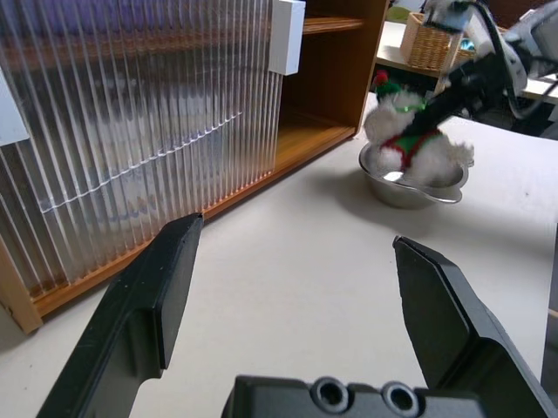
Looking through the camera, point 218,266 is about 288 millimetres away.
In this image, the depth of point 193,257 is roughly 97 millimetres.
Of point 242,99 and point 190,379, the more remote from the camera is point 242,99.
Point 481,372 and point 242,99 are 266 millimetres apart.
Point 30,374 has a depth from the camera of 200 millimetres.
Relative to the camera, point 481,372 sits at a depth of 70 millimetres.
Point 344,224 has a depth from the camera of 350 millimetres.
